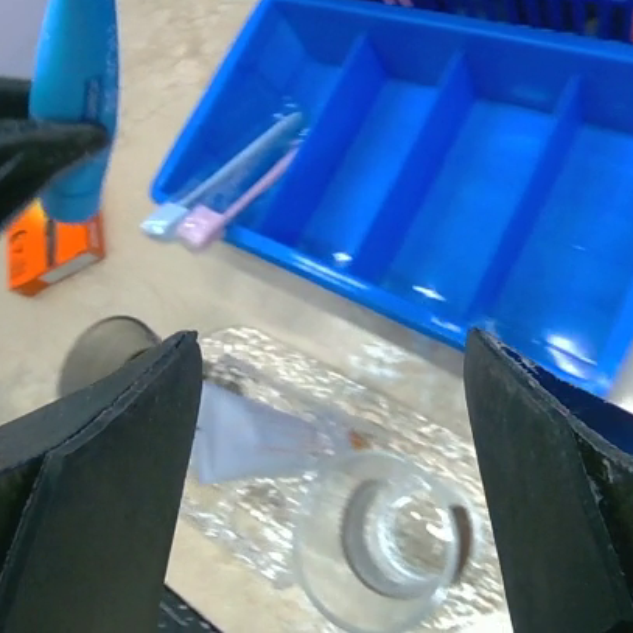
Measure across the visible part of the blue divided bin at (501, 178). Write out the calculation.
Physical span ~ 19.9 cm
Edge pixels: (386, 315), (487, 22)
Span in the image = sqrt((487 - 386)**2 + (315 - 22)**2) = 310 px
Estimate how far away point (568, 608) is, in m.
0.08
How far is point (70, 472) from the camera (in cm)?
7.7
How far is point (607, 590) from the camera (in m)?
0.07
